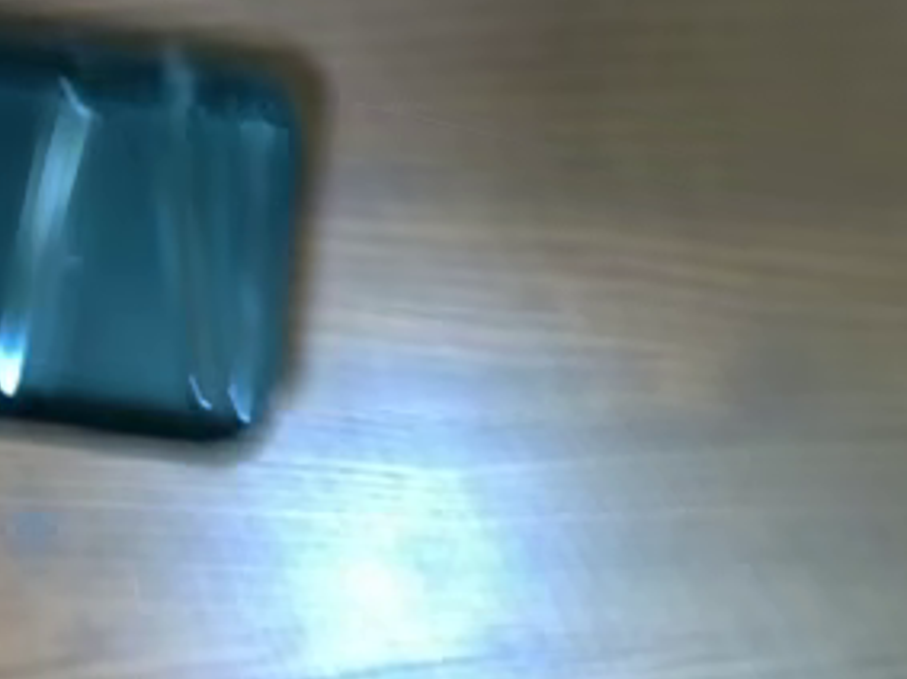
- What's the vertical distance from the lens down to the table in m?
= 0.41
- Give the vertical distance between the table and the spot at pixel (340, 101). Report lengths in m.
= 0.00
